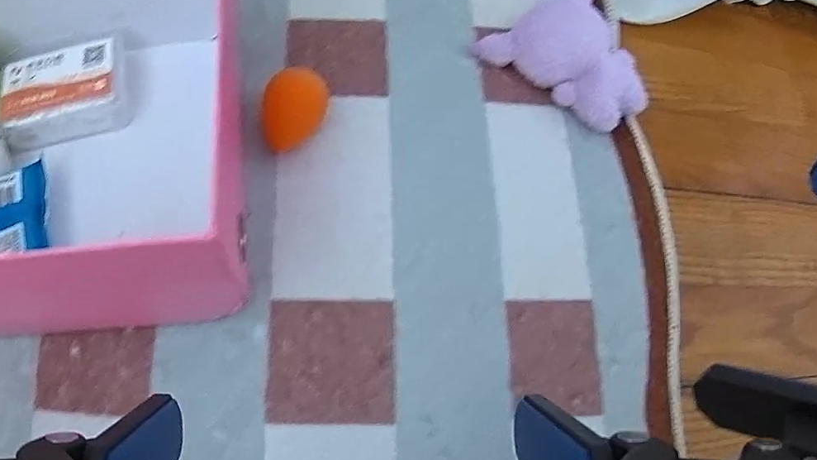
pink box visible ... Y
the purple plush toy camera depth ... 372 millimeters
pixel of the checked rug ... (443, 279)
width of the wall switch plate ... can't see any wall switch plate
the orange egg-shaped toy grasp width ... 40 millimeters
